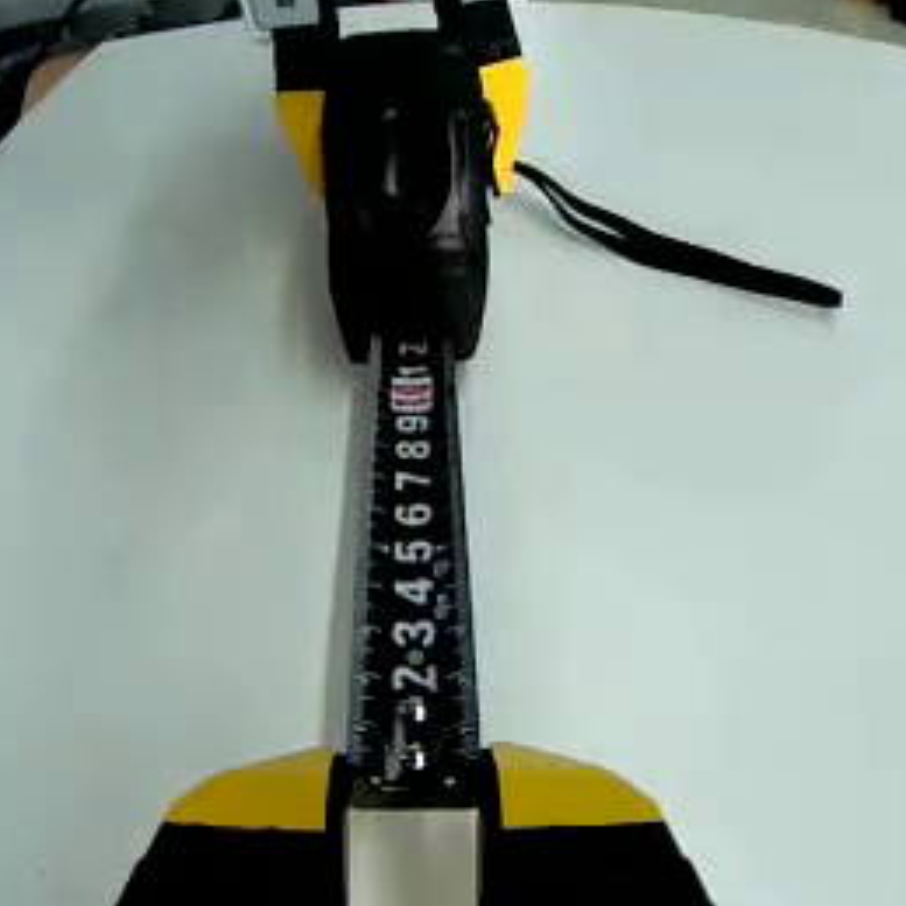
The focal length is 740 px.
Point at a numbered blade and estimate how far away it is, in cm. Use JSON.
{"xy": [414, 711], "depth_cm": 12.3}
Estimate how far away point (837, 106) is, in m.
0.378
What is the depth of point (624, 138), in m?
0.333
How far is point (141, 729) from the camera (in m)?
0.147
